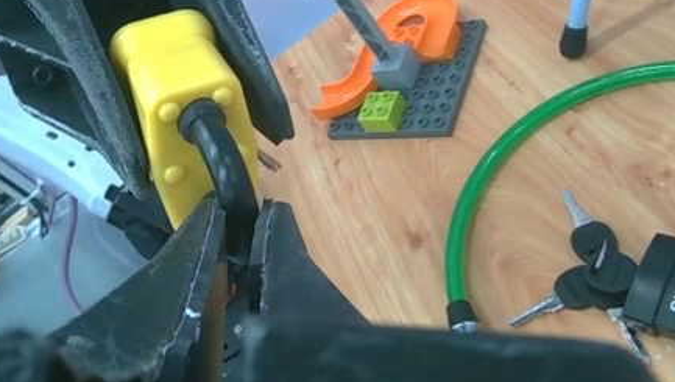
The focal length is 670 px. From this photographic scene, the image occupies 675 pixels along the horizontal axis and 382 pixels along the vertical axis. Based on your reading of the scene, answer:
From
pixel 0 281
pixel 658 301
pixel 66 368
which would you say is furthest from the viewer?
pixel 0 281

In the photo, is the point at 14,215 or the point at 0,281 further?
the point at 14,215

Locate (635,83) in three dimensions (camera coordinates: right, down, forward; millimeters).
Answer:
(215, -80, 510)

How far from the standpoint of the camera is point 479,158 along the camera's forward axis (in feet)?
1.805

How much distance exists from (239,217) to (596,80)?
1.485 feet

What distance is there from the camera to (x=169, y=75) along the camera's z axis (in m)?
0.143

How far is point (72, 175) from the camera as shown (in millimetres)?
506

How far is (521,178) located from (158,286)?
45.6 cm

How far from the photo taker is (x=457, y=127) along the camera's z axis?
0.580m

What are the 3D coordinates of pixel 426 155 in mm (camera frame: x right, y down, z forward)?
(73, -31, 582)

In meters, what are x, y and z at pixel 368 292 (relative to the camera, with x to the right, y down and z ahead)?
(0.022, 0.078, 0.534)

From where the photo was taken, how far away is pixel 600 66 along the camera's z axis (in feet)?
1.764

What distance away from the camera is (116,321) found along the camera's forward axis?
0.079 meters

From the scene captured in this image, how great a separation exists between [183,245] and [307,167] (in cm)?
54.2

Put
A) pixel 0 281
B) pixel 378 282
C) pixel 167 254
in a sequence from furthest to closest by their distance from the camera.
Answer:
pixel 0 281, pixel 378 282, pixel 167 254

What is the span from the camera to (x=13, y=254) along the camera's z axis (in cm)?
85.8

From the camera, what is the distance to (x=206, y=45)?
15.2cm

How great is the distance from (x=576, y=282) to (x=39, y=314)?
1.916 ft

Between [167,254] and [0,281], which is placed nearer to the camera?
[167,254]

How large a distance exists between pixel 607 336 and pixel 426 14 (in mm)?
339

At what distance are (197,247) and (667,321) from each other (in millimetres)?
349

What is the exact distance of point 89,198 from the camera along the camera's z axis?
1.685 feet

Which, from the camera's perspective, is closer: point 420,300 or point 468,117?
point 420,300
